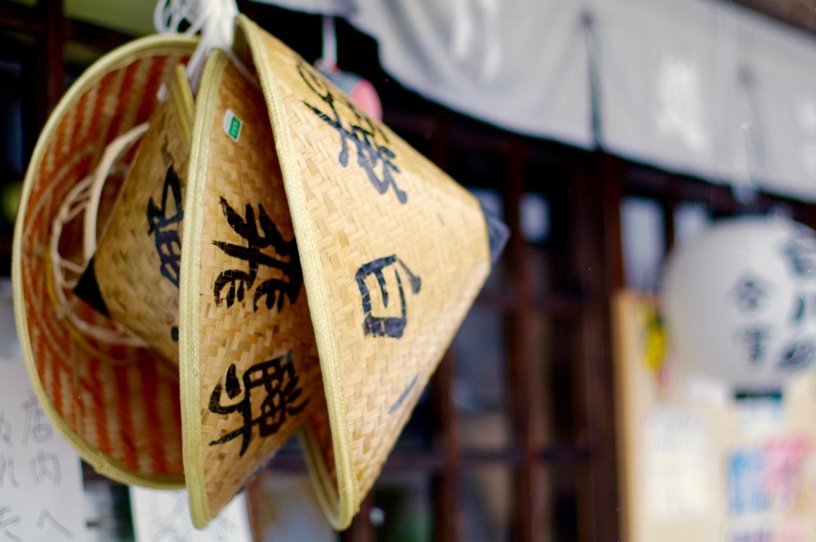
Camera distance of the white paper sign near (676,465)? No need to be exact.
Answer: around 2.1 m
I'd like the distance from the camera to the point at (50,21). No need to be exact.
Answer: around 1.3 m
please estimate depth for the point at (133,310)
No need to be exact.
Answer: around 1.0 m
